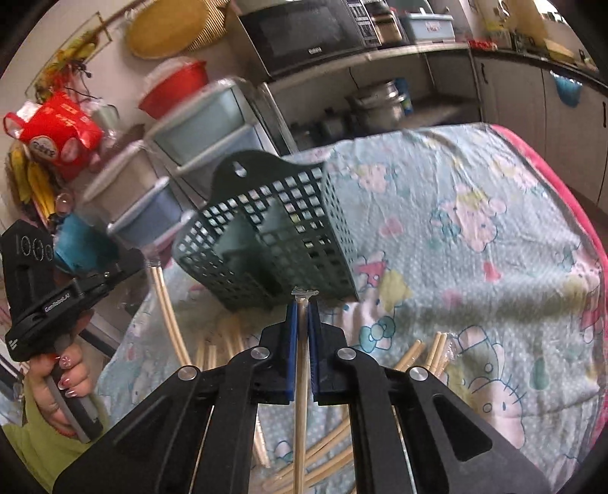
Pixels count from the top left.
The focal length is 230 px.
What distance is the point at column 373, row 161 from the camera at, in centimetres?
41.6
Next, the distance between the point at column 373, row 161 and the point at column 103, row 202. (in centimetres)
87.5
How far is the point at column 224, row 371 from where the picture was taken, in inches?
2.8
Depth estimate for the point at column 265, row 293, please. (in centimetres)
25.2
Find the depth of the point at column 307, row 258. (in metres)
0.202
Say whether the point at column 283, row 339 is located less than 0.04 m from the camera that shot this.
no
